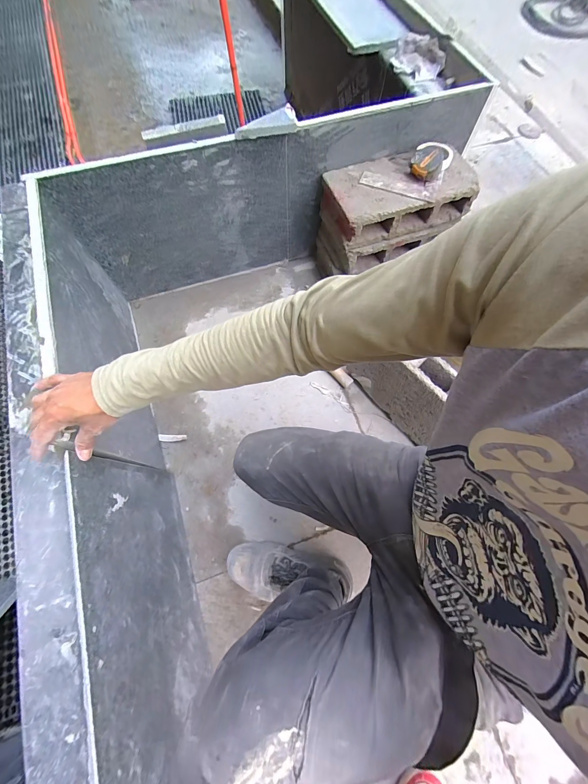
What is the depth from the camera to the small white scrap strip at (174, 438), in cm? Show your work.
Edge pixels: (158, 438), (187, 439)
Actual span across the line of sight ≈ 7.9 cm
Span in pixels = √((187 − 158)² + (439 − 438)²) = 29 px
Focal length ≈ 300 px
Distance from the camera = focal length × actual span ÷ span in pixels = 300 × 7.9 ÷ 29 = 81.7 cm
